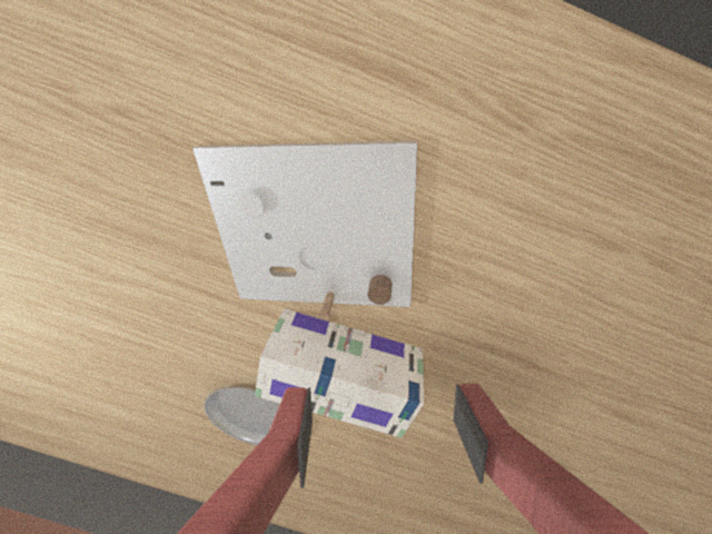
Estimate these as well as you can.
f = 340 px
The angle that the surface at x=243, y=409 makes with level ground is 0 degrees.
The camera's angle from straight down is 35 degrees.
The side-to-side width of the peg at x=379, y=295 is 1 inch.
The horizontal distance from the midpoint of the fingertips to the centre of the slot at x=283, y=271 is 6 inches.
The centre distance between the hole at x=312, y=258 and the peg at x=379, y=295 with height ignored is 3 inches.
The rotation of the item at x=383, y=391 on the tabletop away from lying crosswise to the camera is 14 degrees.
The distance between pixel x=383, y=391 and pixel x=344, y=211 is 8 inches.
